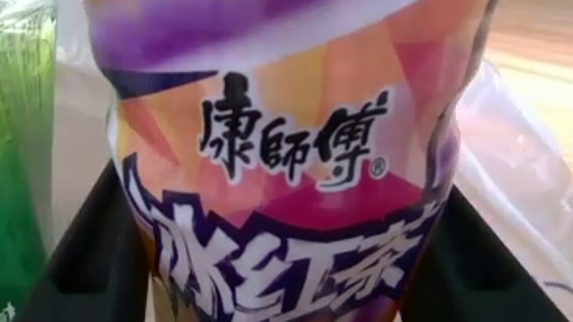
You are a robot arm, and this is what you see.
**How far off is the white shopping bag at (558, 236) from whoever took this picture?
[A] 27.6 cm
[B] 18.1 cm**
B

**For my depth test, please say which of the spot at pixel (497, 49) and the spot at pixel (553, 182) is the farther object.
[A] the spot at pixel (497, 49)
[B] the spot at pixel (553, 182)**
A

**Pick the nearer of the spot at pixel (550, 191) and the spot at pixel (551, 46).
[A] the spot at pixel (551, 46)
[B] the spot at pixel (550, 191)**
B

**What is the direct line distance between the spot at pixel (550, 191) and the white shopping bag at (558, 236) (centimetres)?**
1.7 cm

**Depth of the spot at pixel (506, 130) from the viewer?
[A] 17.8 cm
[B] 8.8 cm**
A

